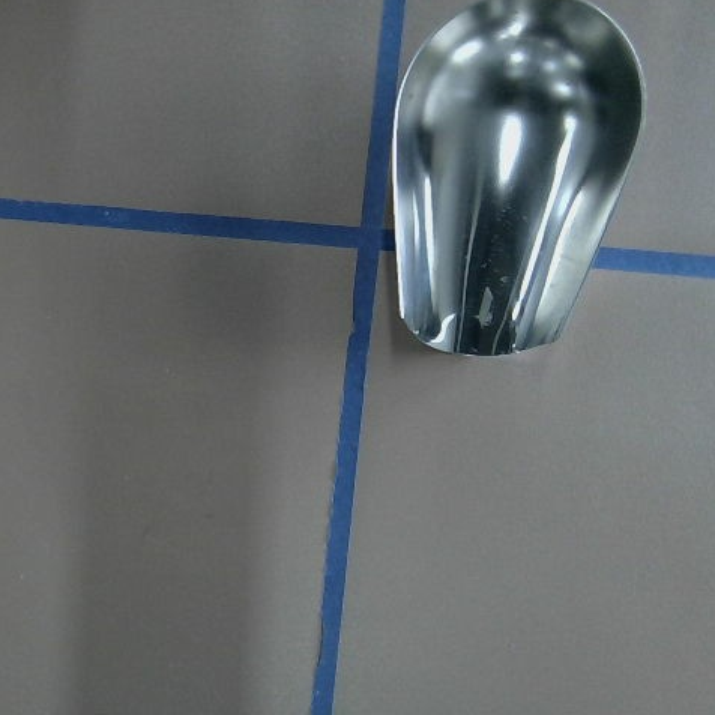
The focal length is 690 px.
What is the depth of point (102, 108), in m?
0.34
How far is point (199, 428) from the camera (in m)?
0.34
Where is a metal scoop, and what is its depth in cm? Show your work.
Position in the image: (521, 102)
Endpoints: (394, 163), (621, 185)
Size in the image = sqrt((621 - 394)**2 + (185 - 163)**2) = 228 px
Actual size ~ 9.4 cm
Distance = focal length * actual size / size in the image = 690 * 9.4 / 228 = 28.4 cm
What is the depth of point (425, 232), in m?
0.31
